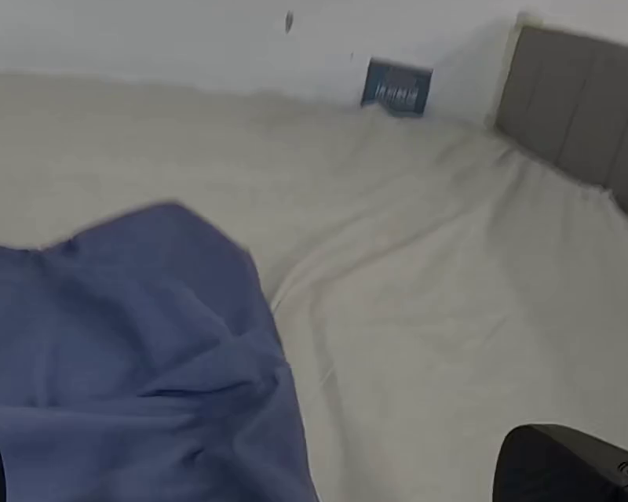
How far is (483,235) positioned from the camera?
0.50 meters

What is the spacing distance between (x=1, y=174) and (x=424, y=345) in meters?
0.46

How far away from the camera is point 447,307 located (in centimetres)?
38.4

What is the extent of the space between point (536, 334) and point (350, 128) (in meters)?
0.56

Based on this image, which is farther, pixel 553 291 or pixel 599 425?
pixel 553 291

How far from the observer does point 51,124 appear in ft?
1.86

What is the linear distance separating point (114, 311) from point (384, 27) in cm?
105.4

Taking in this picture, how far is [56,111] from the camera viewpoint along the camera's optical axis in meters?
0.62

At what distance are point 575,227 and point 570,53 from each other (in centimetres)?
47.8

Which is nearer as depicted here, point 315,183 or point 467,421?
point 467,421

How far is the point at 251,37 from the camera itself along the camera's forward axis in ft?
3.37

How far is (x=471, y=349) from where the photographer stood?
34.3 cm

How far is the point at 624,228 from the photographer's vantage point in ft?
1.81

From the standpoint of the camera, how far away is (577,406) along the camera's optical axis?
301 millimetres

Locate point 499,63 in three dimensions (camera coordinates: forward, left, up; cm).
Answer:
(112.9, -54.1, 51.6)

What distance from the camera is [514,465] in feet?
0.32

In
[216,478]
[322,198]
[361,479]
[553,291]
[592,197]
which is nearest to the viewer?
[216,478]

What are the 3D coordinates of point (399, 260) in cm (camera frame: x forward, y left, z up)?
(42.8, -8.3, -1.0)

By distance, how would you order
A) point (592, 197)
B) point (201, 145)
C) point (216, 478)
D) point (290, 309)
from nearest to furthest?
1. point (216, 478)
2. point (290, 309)
3. point (201, 145)
4. point (592, 197)

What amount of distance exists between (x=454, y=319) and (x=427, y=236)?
12.7 centimetres

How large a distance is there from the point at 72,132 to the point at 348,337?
1.606 feet

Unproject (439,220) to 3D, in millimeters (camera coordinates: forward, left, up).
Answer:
(513, -148, 34)

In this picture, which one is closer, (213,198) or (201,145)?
(213,198)
